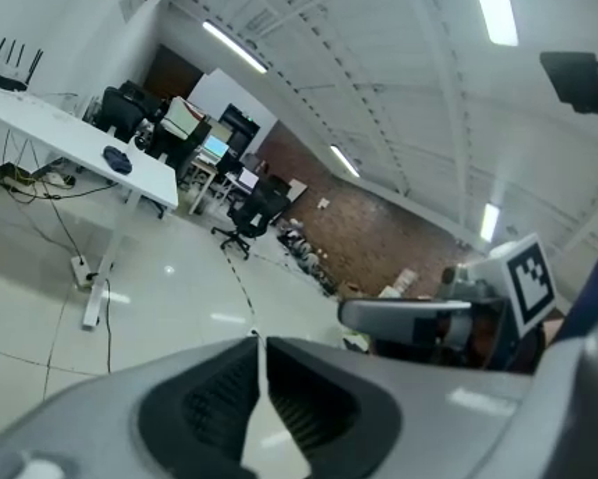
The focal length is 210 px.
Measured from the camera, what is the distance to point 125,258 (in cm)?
114.0

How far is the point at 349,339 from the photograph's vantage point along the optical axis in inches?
90.27

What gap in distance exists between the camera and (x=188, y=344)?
1.006 metres

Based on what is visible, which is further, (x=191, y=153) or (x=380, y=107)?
(x=380, y=107)

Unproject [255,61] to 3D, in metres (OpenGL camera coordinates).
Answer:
(-0.517, 2.588, -2.442)

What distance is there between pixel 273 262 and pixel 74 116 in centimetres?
319.0

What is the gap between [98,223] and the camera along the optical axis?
1.148m

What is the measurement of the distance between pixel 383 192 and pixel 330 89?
9.369ft

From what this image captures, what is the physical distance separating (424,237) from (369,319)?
483.3cm

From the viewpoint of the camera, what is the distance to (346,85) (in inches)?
99.52

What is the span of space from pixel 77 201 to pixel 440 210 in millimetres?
5761

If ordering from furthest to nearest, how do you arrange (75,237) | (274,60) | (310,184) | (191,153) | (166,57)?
(310,184) > (166,57) > (274,60) > (191,153) > (75,237)

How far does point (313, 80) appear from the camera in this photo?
296.5cm

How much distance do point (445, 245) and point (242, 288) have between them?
403.3 centimetres

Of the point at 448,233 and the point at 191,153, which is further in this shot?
the point at 448,233

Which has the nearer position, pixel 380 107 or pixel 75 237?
pixel 75 237

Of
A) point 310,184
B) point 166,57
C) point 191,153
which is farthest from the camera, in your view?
point 310,184

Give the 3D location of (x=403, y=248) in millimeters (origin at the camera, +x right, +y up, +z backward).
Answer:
(2238, -194, -4396)

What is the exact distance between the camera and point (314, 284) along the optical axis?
157.13 inches

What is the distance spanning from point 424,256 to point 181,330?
14.599ft

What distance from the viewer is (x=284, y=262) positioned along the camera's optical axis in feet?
12.568

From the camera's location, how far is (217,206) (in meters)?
3.662

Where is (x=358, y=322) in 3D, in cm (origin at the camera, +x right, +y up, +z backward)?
(4.7, -6.4, -16.0)
